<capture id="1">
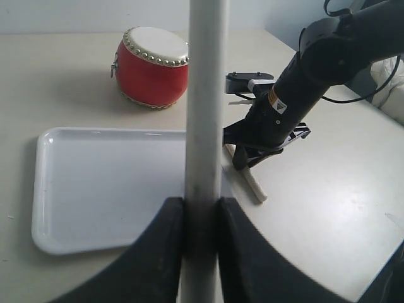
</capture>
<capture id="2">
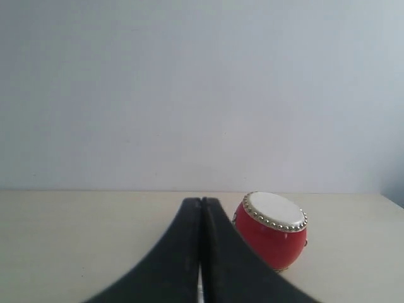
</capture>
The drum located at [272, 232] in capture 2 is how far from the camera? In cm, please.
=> 55.0 cm
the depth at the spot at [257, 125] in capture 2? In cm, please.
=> 77.3 cm
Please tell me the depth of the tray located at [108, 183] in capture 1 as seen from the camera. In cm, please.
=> 41.5 cm
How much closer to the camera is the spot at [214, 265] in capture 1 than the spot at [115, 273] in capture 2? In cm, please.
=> 39.5 cm
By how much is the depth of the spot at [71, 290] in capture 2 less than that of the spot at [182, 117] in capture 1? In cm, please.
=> 11.8 cm
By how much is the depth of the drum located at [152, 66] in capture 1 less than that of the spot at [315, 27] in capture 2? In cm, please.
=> 19.2 cm
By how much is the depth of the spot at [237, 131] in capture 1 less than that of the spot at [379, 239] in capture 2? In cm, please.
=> 33.1 cm
